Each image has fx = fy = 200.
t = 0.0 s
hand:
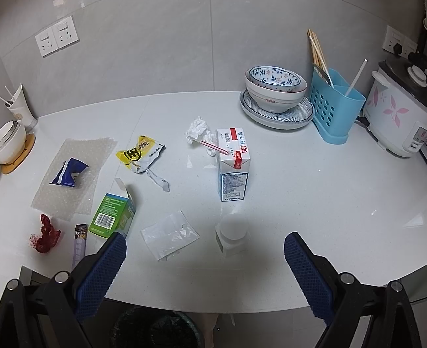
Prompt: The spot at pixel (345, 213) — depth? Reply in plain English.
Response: Its depth is about 321 millimetres.

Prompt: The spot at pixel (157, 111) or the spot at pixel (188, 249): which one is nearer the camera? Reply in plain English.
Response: The spot at pixel (188, 249) is closest.

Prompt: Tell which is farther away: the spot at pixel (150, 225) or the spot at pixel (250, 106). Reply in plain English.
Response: The spot at pixel (250, 106) is further away.

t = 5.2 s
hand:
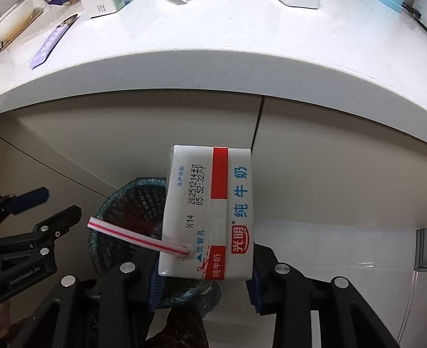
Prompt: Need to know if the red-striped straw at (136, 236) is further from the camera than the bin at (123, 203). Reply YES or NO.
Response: NO

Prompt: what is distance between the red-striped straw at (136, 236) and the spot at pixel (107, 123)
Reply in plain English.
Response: About 222 millimetres, straight-line.

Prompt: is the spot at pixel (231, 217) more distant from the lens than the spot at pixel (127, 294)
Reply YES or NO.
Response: YES

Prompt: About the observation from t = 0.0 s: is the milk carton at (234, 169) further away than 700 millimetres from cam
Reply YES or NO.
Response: NO

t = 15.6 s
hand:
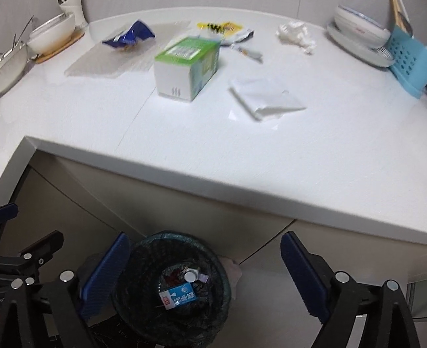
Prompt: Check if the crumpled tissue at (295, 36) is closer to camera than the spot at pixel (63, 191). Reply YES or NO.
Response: YES

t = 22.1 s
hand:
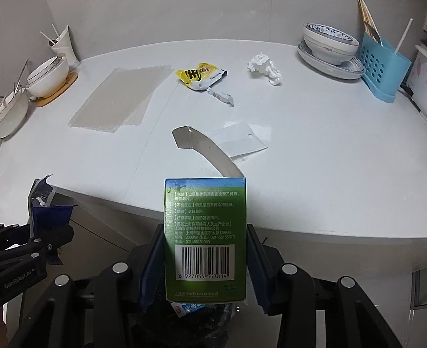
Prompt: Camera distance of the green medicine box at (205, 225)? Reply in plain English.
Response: Somewhere near 108 millimetres.

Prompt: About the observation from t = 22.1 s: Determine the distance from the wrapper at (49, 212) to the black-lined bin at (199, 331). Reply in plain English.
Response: ~514 millimetres

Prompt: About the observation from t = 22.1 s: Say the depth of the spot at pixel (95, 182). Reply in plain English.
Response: Looks like 277 millimetres.

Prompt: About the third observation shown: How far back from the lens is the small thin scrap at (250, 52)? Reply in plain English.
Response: The small thin scrap at (250, 52) sits about 262 millimetres away.

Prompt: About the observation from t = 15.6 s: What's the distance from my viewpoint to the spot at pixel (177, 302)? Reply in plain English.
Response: Somewhere near 543 millimetres.

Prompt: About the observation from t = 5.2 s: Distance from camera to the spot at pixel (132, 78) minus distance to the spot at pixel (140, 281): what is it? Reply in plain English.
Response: The spot at pixel (132, 78) is farther by 66 millimetres.

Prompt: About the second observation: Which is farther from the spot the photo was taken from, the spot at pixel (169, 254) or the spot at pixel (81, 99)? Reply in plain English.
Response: The farther one is the spot at pixel (81, 99).

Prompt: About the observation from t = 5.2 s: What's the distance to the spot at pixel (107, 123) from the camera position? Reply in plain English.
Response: I'd estimate 238 millimetres.

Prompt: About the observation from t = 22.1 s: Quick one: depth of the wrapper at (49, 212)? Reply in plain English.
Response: It's roughly 140 millimetres from the lens.

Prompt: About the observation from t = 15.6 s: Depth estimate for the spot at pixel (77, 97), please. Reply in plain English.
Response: The depth is 239 millimetres.

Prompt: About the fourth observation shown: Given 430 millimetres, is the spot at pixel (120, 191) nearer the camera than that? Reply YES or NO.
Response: YES

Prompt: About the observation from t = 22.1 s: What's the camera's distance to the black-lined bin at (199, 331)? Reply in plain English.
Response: 440 millimetres, roughly.

